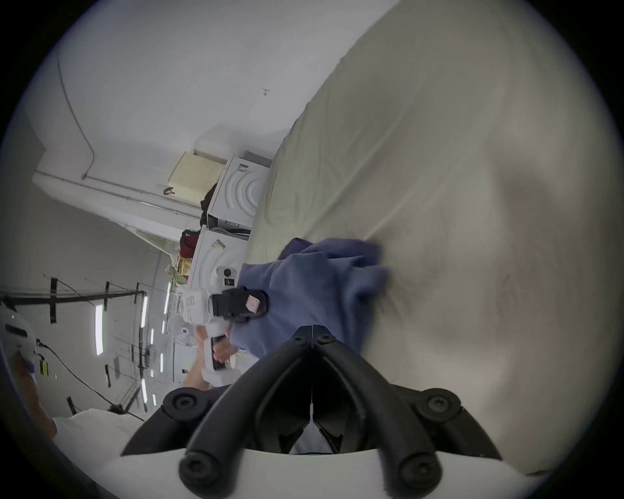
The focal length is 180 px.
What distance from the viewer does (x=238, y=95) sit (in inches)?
34.00

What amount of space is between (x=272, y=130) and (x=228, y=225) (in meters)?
0.78

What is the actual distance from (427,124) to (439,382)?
0.22m

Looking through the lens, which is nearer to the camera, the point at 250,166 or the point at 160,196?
the point at 250,166

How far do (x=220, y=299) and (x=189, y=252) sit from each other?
3.427 ft

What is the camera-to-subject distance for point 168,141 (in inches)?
48.33

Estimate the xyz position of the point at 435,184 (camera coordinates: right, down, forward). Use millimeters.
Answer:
(98, -52, 120)

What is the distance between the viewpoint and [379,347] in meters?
0.14

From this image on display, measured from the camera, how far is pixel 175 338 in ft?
4.51

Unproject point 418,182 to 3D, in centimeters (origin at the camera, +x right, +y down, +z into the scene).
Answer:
(9.1, -5.8, 13.6)

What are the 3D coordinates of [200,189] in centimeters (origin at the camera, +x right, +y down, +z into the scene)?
(-95.9, -51.4, 134.5)

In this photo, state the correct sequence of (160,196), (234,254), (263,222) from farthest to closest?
(160,196) > (234,254) > (263,222)

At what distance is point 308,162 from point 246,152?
132.1cm

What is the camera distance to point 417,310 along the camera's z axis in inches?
4.64

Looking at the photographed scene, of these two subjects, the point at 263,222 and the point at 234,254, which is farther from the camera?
the point at 234,254

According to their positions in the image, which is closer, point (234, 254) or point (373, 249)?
point (373, 249)

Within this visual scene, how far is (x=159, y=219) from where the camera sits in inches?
65.08

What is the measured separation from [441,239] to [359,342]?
0.12 metres

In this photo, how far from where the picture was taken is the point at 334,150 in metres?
0.30

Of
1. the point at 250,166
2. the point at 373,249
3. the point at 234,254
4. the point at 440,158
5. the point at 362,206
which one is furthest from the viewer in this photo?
the point at 250,166

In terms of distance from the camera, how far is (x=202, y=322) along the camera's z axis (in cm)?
27.1

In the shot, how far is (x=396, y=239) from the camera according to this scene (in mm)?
149

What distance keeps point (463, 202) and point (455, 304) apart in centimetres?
7.0
